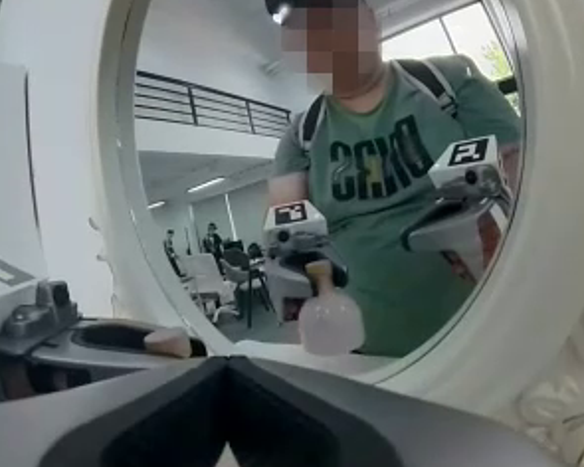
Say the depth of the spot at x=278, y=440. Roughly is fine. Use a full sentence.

In this image, the depth of the spot at x=278, y=440 is roughly 82 mm.

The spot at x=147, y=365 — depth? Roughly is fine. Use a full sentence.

The distance between the lens and the spot at x=147, y=365 is 155 mm.

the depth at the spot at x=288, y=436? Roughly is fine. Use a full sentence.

In this image, the depth of the spot at x=288, y=436 is roughly 78 mm.

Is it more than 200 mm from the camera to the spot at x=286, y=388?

nope

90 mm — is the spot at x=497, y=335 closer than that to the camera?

nope

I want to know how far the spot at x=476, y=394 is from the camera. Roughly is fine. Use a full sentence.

From the viewpoint of this photo, the spot at x=476, y=394 is 168 mm away.

